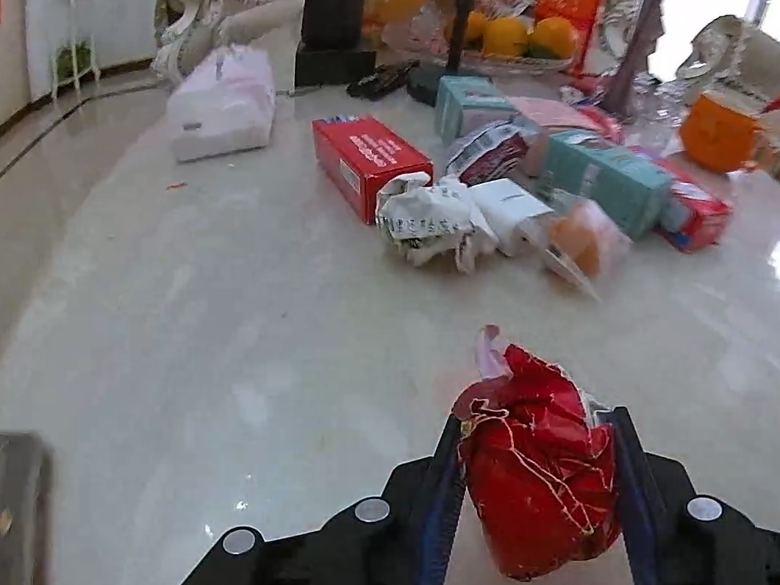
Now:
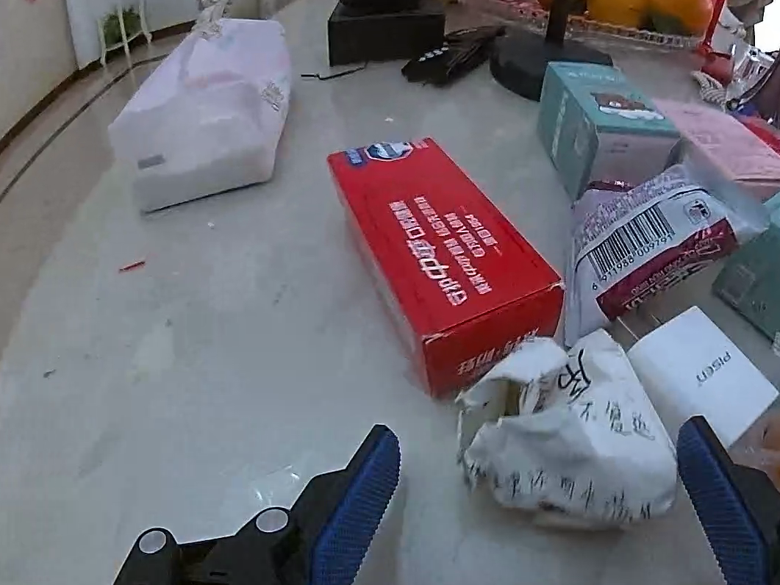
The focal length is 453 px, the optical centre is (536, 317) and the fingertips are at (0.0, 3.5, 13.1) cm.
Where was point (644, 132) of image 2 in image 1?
[492, 108]
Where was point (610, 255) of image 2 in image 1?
[462, 160]
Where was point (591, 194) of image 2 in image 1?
[456, 140]
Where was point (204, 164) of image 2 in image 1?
[226, 132]
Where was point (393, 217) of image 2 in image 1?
[350, 140]
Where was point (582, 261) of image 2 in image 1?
[449, 165]
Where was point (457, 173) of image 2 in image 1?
[383, 127]
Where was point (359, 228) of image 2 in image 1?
[331, 148]
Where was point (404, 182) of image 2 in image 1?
[356, 130]
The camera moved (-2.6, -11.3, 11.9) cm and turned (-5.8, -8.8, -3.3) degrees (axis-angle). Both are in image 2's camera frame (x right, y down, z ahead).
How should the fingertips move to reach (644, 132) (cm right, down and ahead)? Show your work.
In image 1: (492, 108)
Lens distortion: too large to triangulate
Depth ≈ 19.1 cm
Right of the camera ≈ 4.9 cm
Down from the camera ≈ -8.5 cm
From the fingertips = (right, down, depth) − fingertips = (4.9, -8.5, 19.1) − (0.0, 3.5, 13.1) = (4.9, -12.0, 6.0) cm
Between the fingers? no
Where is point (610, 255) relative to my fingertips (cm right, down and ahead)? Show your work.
In image 1: (462, 160)
Lens distortion: too large to triangulate
Depth ≈ 15.9 cm
Right of the camera = (x − centre x) × depth / focal length = (610 − 536) × 15.9 / 453 = 2.6 cm
Down from the camera = (y − centre y) × depth / focal length = (255 − 317) × 15.9 / 453 = -2.2 cm
From the fingertips = (right, down, depth) − fingertips = (2.6, -2.2, 15.9) − (0.0, 3.5, 13.1) = (2.6, -5.7, 2.8) cm
Between the fingers? no
